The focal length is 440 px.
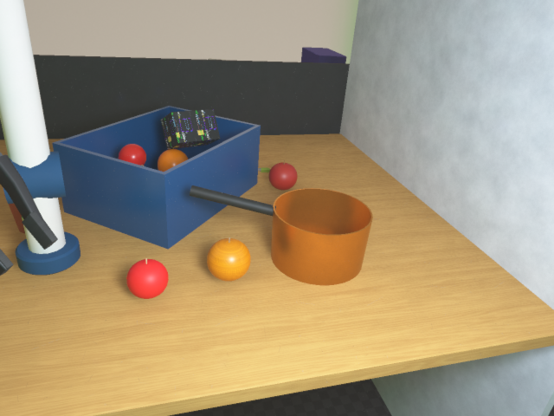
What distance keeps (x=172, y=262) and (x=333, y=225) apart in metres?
0.36

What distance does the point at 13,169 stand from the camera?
0.49 m

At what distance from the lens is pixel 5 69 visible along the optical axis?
686 mm

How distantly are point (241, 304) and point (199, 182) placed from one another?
0.31m

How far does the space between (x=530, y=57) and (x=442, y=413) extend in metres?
0.92

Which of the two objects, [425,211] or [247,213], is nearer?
[247,213]

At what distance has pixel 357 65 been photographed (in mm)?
1548

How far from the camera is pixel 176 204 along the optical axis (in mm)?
909

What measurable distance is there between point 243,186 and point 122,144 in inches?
12.96

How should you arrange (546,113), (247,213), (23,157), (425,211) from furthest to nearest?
(425,211)
(247,213)
(546,113)
(23,157)

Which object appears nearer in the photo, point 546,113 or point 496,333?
point 496,333

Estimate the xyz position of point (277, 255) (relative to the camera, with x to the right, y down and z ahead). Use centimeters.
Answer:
(0.1, 9.4, 87.9)

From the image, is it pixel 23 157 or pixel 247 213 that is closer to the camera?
pixel 23 157

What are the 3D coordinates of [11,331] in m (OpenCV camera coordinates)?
(-0.416, 0.193, 0.691)

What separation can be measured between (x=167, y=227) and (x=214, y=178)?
0.18 metres

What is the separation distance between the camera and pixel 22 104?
27.97 inches

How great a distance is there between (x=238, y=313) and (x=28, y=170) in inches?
16.93

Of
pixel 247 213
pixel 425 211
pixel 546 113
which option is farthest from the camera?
pixel 425 211

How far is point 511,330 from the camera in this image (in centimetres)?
77.6

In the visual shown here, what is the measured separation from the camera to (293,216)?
38.76 inches

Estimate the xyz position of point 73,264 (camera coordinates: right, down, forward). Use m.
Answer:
(-0.392, 0.109, 0.847)

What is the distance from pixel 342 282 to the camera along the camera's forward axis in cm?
86.3

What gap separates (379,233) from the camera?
1.05 metres
